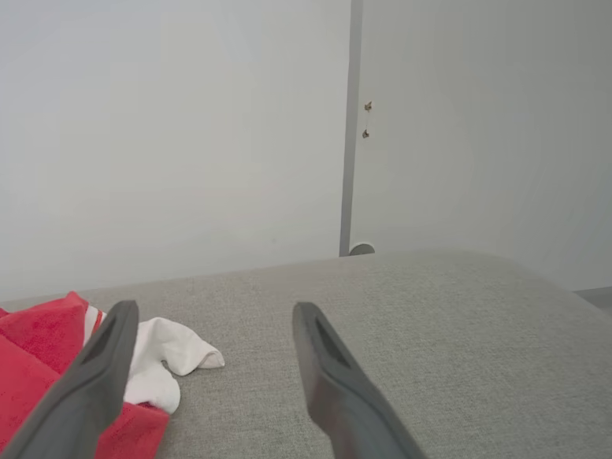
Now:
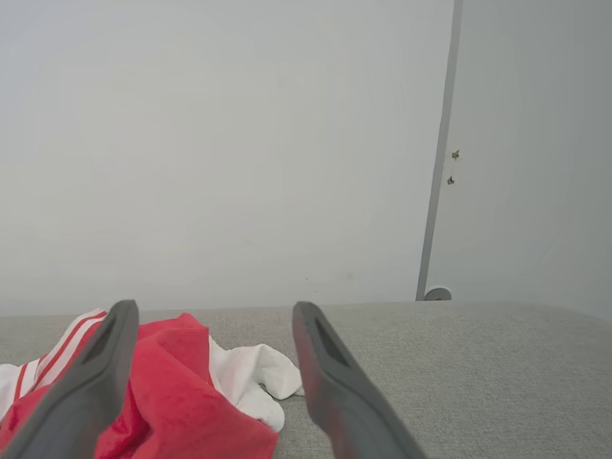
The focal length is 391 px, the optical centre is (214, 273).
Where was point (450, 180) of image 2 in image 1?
[365, 134]
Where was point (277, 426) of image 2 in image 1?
[170, 406]
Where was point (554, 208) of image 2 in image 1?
[464, 156]
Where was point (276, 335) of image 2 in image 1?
[187, 306]
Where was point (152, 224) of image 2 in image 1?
[56, 199]
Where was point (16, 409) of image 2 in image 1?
out of view
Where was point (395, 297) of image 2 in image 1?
[317, 256]
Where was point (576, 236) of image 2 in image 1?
[486, 183]
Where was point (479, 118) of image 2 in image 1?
[388, 66]
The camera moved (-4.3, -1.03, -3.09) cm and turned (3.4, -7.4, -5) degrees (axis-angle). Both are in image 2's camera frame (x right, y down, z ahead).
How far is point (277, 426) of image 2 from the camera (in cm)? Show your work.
Match in image 1: (170, 406)
Lens distortion: small
Without the rotation = (170, 406) rotated by (-3.4, 7.4, 5) degrees = (208, 429)
Disparity in x = 208 − 277 = -69 px
Pixels from centre = 208 − 214 = -6 px
Depth = (focal length × move right − pixels from centre × move ahead) ÷ disparity = (391 × (-4.3) − (-6) × (-3.09)) ÷ (-69) = (-1681.3 − 18.54) ÷ (-69) = -1699.84 ÷ (-69) = 24.6 cm
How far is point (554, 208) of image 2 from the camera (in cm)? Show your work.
Match in image 1: (464, 156)
Lens distortion: too large to triangulate
Depth ≈ 57.4 cm
